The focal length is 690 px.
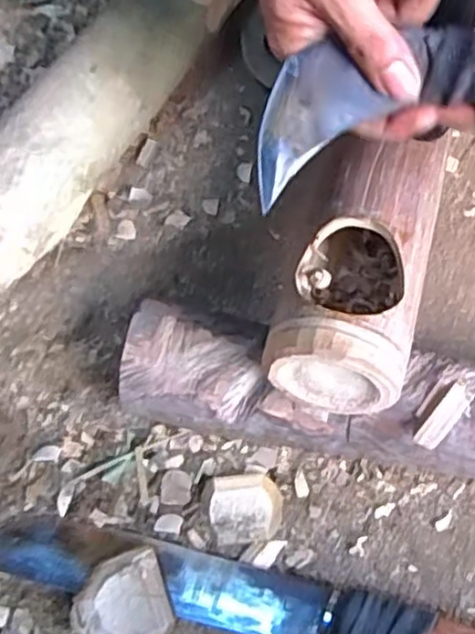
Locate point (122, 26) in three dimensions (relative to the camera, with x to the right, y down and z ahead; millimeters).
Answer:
(-72, -193, 485)

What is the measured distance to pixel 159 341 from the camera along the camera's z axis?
0.43 m

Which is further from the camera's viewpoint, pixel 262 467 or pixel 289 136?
pixel 262 467

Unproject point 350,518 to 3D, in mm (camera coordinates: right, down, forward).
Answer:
(72, 126, 427)

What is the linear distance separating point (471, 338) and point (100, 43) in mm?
317

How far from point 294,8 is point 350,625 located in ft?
1.02

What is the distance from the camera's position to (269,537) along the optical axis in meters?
0.43

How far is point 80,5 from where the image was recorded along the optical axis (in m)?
0.62

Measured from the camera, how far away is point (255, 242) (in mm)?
508

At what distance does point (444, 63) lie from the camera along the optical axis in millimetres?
309

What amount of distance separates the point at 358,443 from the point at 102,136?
266 millimetres

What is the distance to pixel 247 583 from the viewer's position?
405 millimetres

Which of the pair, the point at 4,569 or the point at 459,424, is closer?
the point at 459,424

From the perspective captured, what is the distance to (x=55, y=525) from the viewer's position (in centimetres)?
44.6

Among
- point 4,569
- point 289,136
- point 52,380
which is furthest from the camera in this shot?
point 52,380

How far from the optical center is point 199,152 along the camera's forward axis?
0.55 meters

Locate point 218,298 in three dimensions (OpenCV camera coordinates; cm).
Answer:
(-1.0, -1.3, 49.5)

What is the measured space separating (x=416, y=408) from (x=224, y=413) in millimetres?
116

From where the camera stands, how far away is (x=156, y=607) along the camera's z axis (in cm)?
40.6

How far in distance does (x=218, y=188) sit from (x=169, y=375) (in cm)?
16.6

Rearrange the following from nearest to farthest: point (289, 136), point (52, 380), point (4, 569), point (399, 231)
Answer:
point (289, 136), point (399, 231), point (4, 569), point (52, 380)

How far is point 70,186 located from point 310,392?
22.0 centimetres
